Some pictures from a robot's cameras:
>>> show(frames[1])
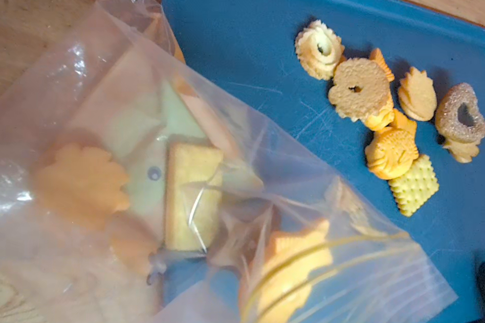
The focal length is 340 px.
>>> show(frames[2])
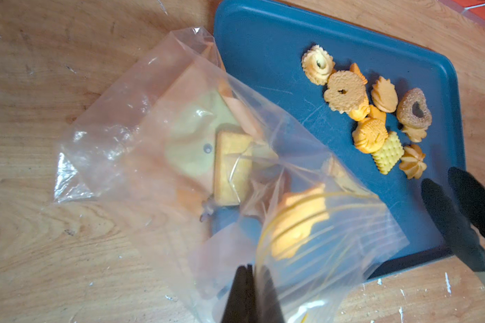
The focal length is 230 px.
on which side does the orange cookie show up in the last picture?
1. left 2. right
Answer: 2.
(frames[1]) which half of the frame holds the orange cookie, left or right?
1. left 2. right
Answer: 2.
